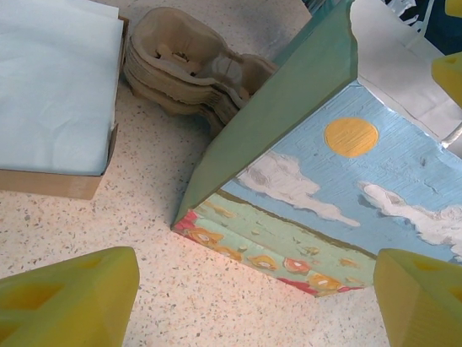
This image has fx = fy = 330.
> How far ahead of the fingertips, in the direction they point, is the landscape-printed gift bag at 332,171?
11.4 cm
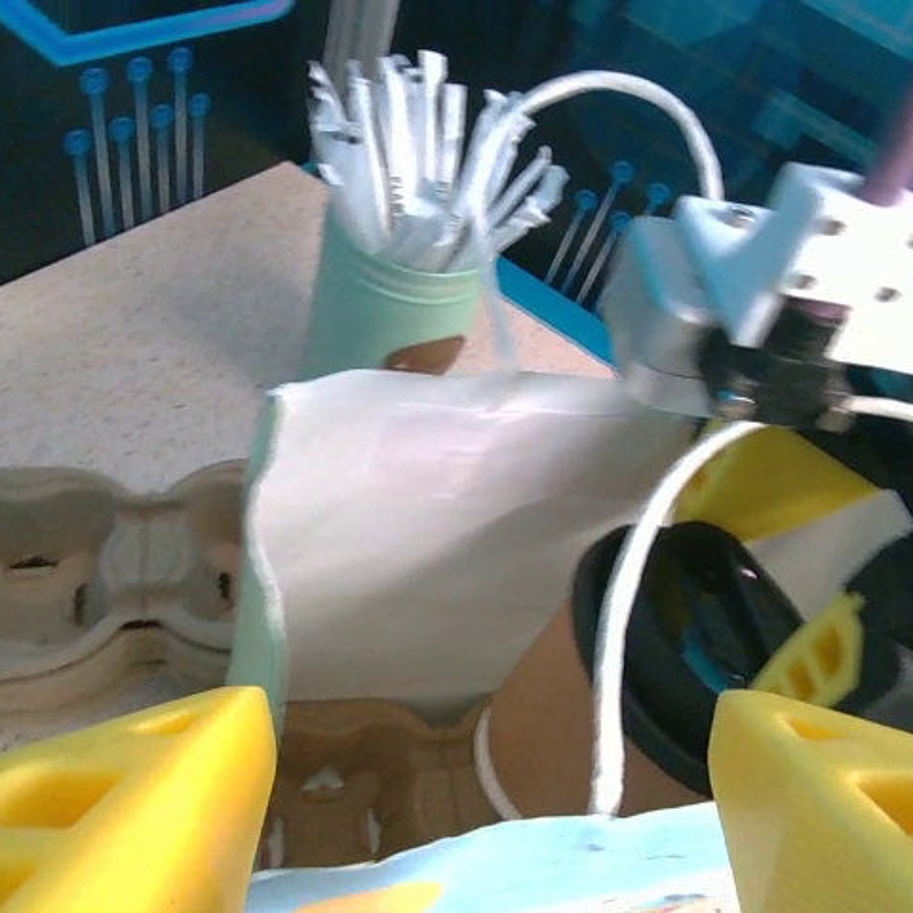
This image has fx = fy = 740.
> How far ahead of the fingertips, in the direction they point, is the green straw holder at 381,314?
35.6 cm
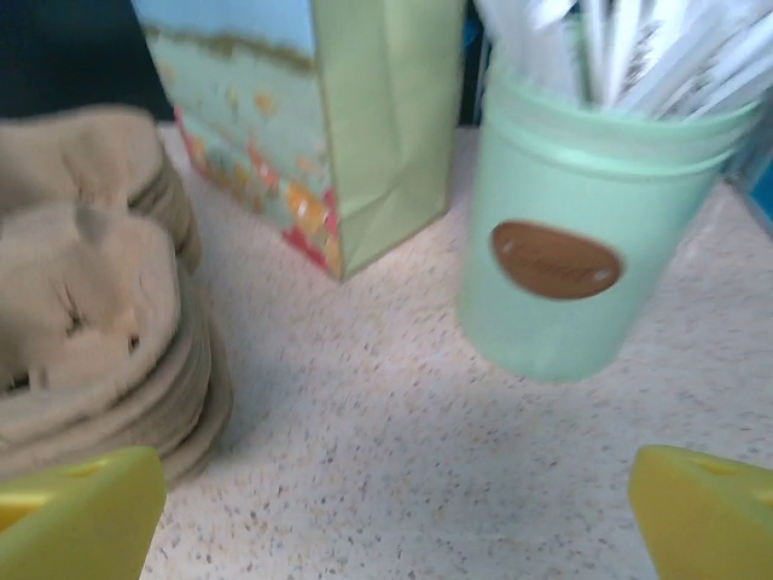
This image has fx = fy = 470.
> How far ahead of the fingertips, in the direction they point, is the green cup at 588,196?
11.1 cm
